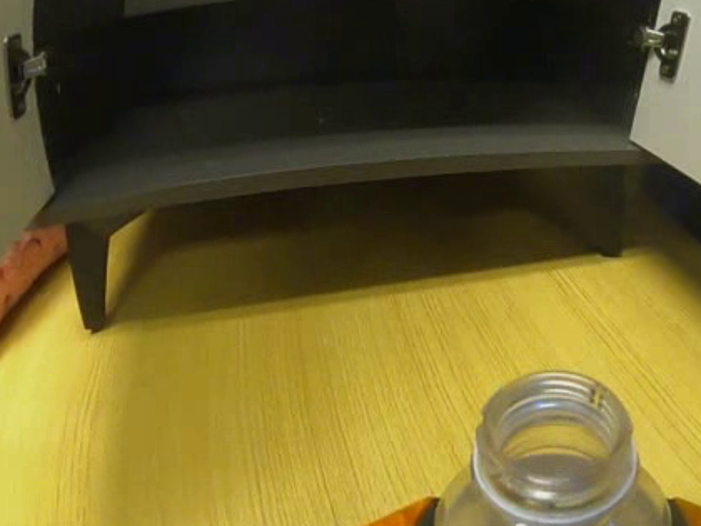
<question>What's the length of the vector from the surface at <551, 227> to the surface at <498, 326> in millimetres? No need to be exact.</question>
<answer>148 millimeters.</answer>
<question>Give the 3D distance separating the surface at <368, 461> and the surface at <700, 132>. Report lengths in millimetres. No need to be exact.</question>
<answer>291 millimeters.</answer>
<question>Could you tell me how far apart the surface at <384, 471> and the surface at <431, 249> really are in millimetres? No need to be exact.</question>
<answer>219 millimeters.</answer>
<question>What's the range from the camera to the surface at <498, 326> in millimetres? No need to be exact.</question>
<answer>336 millimeters.</answer>
<question>Between the surface at <306, 523> and the surface at <431, 249>, which is further from where the shot was taken?</question>
<answer>The surface at <431, 249>.</answer>
<question>depth of the surface at <551, 227>
Report lengths in millimetres. No need to be exact.</question>
<answer>433 millimeters.</answer>
<question>Please report the distance between the lens and the surface at <384, 471>. Report lengths in millimetres. No need to be exact.</question>
<answer>254 millimeters.</answer>
<question>Guess how far the surface at <700, 132> is from the lens. Report lengths in millimetres. No need to be exact.</question>
<answer>264 millimeters.</answer>
